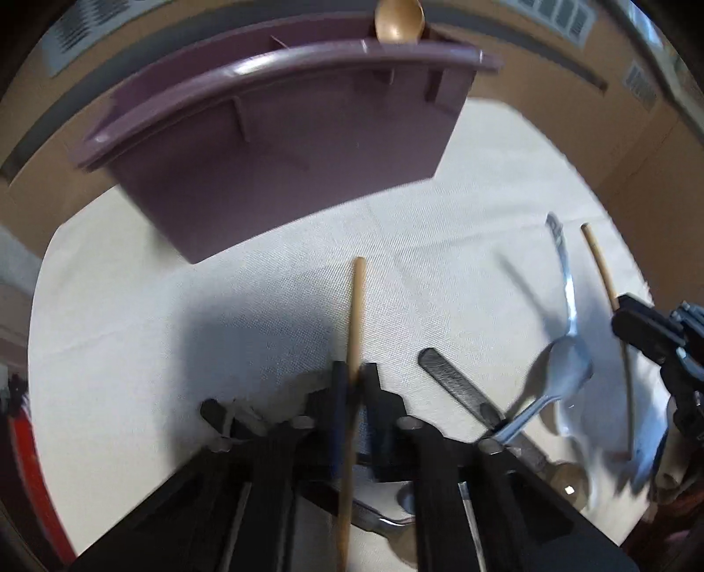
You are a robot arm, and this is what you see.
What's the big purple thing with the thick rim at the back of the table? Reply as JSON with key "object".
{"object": "plastic bin"}

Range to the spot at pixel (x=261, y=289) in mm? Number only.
131

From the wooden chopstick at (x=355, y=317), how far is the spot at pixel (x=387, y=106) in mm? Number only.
99

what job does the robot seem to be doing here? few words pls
sorting utensils into a bin

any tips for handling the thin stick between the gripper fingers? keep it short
grip gently, don't snap it

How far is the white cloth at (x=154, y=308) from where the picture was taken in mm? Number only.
123

